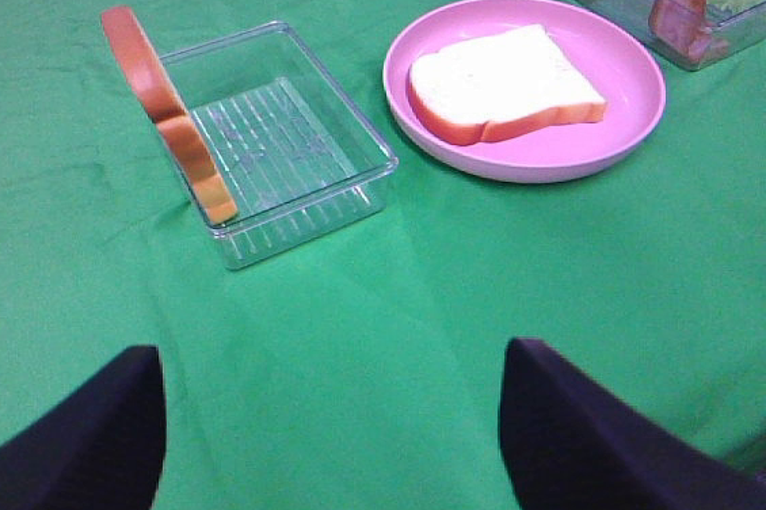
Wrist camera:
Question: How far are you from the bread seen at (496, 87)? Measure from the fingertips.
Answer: 17.2 in.

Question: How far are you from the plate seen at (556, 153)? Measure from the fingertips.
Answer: 16.4 in.

